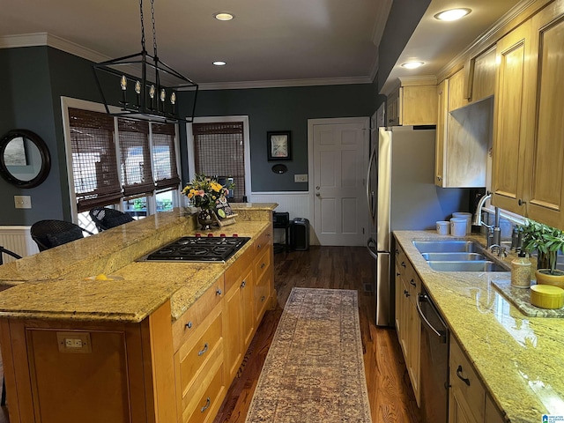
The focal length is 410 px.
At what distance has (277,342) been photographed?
3248 mm

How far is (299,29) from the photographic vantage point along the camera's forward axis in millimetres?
3678

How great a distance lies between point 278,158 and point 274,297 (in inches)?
118

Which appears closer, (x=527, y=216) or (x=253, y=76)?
(x=527, y=216)

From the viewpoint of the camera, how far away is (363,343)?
3.24 metres

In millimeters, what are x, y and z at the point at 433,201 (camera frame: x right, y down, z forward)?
(1225, -82, 3289)

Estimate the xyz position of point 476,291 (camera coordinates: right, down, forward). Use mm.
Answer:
(892, 366, 1863)

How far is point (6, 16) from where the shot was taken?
3266 mm

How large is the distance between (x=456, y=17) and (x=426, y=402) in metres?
1.83

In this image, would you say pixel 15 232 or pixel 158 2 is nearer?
pixel 158 2

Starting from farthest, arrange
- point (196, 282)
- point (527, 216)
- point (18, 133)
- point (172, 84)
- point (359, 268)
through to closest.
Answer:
point (172, 84)
point (359, 268)
point (18, 133)
point (196, 282)
point (527, 216)

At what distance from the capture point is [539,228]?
1.77 metres

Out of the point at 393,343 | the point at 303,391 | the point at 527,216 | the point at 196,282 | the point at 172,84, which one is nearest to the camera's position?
the point at 527,216

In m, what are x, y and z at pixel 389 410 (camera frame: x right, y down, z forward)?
(0.63, 1.17, 2.39)

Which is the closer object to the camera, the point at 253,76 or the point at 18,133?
the point at 18,133

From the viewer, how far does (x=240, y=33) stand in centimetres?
375

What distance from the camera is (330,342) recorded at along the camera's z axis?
127 inches

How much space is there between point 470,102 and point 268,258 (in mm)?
2150

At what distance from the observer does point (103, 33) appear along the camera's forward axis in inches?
148

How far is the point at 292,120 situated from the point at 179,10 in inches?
134

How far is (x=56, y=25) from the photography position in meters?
3.53

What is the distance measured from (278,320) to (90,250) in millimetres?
1998

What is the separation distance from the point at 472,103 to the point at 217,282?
1784 mm
